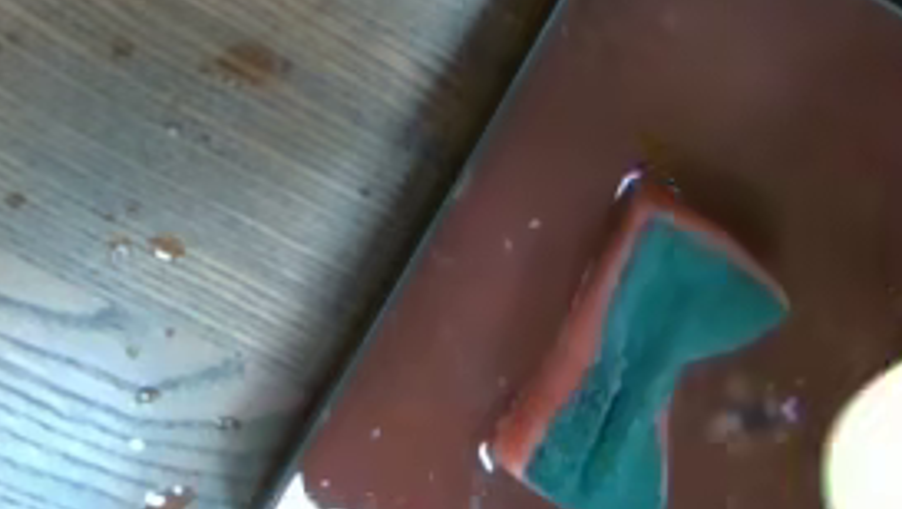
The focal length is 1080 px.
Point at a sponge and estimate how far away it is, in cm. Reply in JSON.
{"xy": [678, 299], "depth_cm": 31.8}
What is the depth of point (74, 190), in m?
0.305
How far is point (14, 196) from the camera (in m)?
0.303
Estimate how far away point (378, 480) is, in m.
0.331
